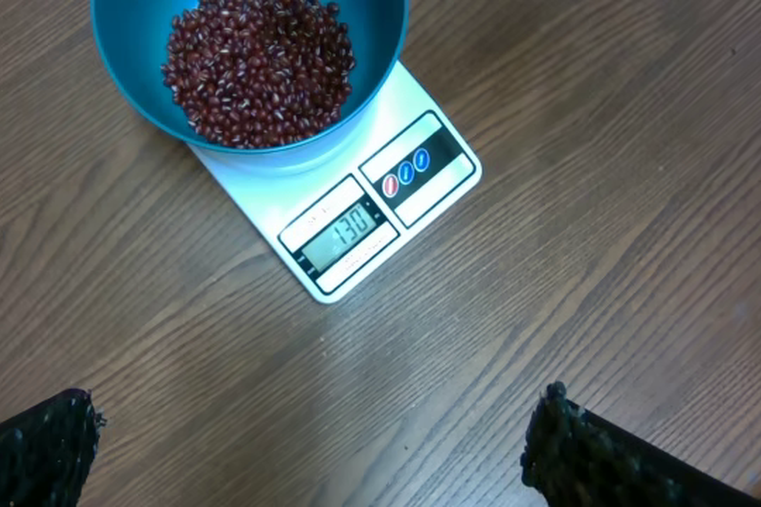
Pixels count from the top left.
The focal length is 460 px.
Query: Would the gripper have to move left or right to meet the display @ (351, 227)? Reply in plain English.
Result: Right for the display @ (351, 227).
Query: How much more must the gripper move forward for its fingers to be level with the display @ (351, 227)? Reply in plain English.
Result: Close to 22.1 centimeters.
Query: What do the fingertips have to move, sideways, up/down and forward/back, to reach the teal bowl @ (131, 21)? Reply in plain English.
Result: The fingertips need to go 10.8 centimeters to the left, 7.8 centimeters up and 22.2 centimeters forward.
Query: Does the TCP fall short of the white scale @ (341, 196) after 13 centimeters along its heading?
Result: yes
Query: How far is the white scale displaced sideways from the gripper fingers? Reply in plain English.
Result: 1.5 centimeters to the right, more or less.
